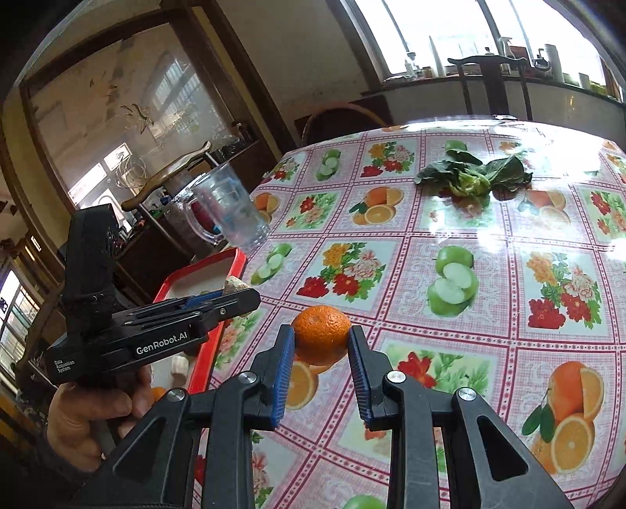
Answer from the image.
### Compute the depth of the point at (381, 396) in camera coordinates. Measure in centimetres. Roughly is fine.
7 centimetres.

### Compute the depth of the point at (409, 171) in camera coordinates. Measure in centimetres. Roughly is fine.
35 centimetres.

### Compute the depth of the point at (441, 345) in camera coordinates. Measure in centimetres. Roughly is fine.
17 centimetres.

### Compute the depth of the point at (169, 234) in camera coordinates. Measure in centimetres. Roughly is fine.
72 centimetres.

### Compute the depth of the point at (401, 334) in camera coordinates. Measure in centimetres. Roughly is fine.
19 centimetres.

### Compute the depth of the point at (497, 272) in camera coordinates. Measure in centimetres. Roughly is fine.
19 centimetres.

